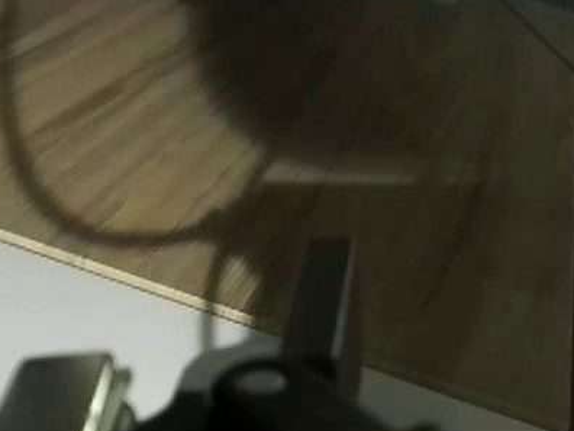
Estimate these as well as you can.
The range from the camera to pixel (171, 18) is 0.961 m.
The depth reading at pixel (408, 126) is 0.868 m.
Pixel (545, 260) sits 0.718 m from the camera.
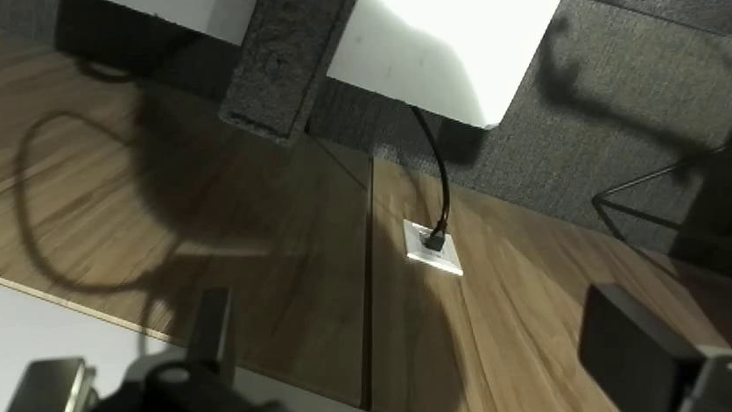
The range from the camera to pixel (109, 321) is 0.538 m.
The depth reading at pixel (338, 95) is 1.393 m.
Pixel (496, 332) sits 0.801 m from the camera.
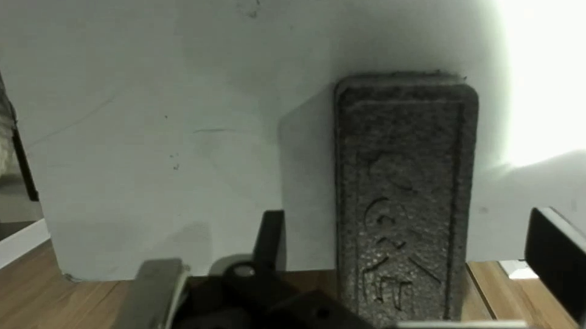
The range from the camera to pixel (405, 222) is 0.168 m.
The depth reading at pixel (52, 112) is 0.207 m.
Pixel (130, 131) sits 0.203 m from the camera.
